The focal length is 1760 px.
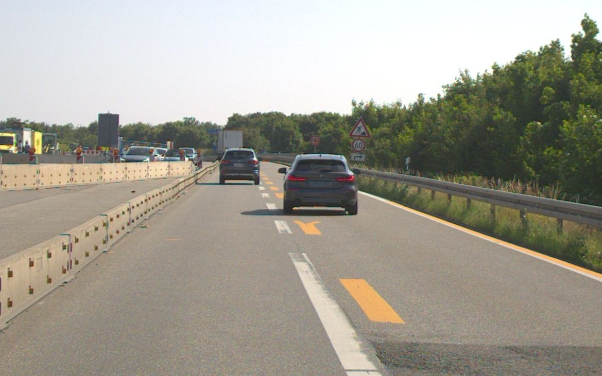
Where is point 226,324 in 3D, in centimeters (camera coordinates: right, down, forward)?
(-64, 117, 1515)

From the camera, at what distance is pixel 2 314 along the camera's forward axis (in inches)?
533

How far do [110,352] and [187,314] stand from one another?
3.02m

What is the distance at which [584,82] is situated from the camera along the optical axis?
2459 inches

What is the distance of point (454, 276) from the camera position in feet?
71.6

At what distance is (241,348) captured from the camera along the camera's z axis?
43.8ft

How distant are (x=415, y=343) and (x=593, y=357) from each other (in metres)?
1.42

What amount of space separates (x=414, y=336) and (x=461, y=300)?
3.94 metres

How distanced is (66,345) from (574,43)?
58.6m

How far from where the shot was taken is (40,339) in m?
13.8

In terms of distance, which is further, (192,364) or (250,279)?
(250,279)

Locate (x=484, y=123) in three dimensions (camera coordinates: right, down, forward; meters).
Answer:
(7.69, -2.70, 73.81)

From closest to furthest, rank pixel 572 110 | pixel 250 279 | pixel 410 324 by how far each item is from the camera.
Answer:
pixel 410 324 < pixel 250 279 < pixel 572 110

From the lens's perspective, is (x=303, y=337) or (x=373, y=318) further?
(x=373, y=318)

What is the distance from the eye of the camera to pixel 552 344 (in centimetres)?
1427

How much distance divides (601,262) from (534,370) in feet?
42.8

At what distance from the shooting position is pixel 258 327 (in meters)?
15.0

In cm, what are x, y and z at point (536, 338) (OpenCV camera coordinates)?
(196, 124, 1473)

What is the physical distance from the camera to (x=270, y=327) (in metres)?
15.0

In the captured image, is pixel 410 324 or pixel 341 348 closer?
pixel 341 348

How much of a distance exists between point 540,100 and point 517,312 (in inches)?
1923

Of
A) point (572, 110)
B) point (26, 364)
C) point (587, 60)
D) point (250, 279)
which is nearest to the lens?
point (26, 364)

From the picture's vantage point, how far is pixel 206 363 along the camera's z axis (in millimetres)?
12415
